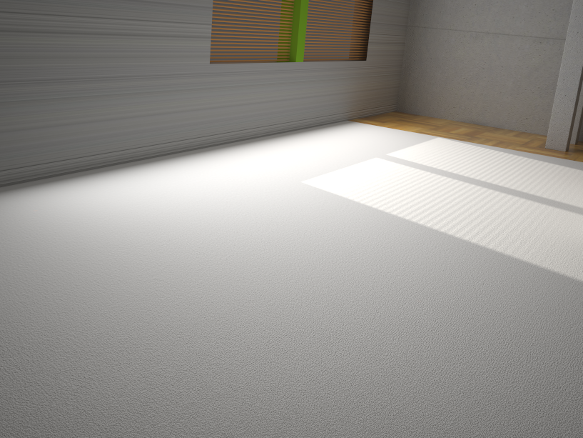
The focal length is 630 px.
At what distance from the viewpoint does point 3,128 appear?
3486 mm

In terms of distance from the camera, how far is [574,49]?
6.08m

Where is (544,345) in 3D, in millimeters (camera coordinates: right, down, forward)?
(917, 457, 2321)

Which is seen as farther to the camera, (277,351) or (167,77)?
(167,77)

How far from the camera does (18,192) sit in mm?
3499

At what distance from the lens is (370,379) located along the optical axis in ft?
6.56

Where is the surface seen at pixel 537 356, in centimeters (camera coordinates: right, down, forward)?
(86, 48, 224)

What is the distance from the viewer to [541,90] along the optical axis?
721cm

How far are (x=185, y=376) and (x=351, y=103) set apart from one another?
5516 millimetres

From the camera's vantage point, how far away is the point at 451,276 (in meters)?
2.87

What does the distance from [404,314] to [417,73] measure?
6.02 metres

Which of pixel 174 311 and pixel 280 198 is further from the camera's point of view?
pixel 280 198

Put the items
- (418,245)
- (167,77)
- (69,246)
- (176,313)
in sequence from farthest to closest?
(167,77) > (418,245) > (69,246) > (176,313)

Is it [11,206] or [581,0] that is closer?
[11,206]

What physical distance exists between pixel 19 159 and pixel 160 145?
1.16 meters

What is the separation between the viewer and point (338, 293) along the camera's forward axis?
8.52 feet

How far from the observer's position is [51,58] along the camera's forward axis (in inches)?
143

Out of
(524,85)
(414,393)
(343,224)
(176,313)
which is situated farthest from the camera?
(524,85)

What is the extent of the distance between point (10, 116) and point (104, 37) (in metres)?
0.81

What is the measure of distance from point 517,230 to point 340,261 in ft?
4.26

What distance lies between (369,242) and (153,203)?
1228mm

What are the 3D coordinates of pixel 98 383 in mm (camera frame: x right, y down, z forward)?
(-558, 474, 1853)

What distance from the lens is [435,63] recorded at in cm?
779
